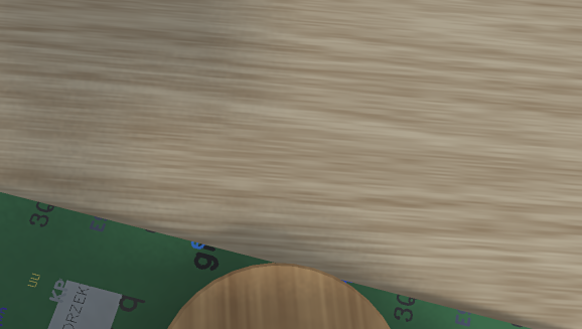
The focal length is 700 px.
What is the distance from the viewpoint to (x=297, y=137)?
208mm

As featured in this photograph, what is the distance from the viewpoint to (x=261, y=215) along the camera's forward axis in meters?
0.20

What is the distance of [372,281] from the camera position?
18.9 centimetres

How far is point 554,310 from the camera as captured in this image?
190 millimetres

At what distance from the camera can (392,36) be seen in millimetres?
228

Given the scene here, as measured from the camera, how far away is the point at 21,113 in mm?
203

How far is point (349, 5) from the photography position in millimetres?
233

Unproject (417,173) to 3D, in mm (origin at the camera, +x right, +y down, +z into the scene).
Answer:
(37, 3, 206)

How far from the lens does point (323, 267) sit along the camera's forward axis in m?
0.19

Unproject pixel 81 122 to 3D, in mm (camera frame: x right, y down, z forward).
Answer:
(-61, -12, 203)

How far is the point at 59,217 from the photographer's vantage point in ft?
0.59

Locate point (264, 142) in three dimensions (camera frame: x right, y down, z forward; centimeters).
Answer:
(-0.8, -0.6, 20.6)
